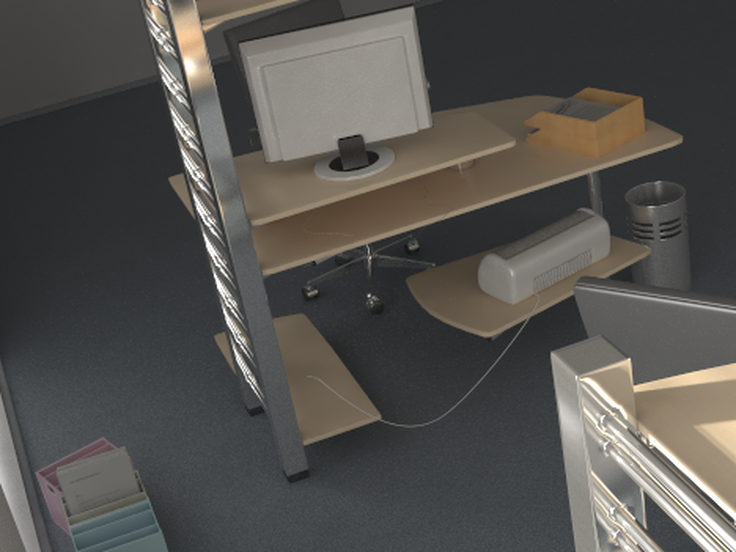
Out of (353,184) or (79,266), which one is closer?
(353,184)

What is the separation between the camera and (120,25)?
8.27 m

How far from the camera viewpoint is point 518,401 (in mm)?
4549

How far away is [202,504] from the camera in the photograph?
4344 mm

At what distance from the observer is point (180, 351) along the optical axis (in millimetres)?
5288

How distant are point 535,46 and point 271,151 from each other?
384cm

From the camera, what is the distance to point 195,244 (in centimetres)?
617

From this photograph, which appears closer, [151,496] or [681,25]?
[151,496]

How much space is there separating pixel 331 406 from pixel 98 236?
92.7 inches

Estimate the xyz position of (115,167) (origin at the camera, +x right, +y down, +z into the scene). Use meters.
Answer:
(-1.30, -0.55, 7.23)

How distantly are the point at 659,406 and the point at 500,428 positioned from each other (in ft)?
8.93

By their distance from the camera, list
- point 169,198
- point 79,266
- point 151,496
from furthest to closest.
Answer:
1. point 169,198
2. point 79,266
3. point 151,496

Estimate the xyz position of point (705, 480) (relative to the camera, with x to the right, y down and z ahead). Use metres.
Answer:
(0.38, 0.23, 1.57)

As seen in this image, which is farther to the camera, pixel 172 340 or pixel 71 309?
pixel 71 309

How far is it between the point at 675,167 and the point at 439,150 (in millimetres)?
2082

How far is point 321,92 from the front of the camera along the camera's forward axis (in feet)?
13.5

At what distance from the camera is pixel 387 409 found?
465 centimetres

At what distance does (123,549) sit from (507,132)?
1670 mm

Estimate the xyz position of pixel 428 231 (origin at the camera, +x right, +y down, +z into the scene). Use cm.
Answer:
(25, -18, 585)

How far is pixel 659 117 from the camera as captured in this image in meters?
6.51

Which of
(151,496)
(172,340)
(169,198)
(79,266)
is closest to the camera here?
(151,496)

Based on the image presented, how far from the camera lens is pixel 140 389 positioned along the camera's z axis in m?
5.08

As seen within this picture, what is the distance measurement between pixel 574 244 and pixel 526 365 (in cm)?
46
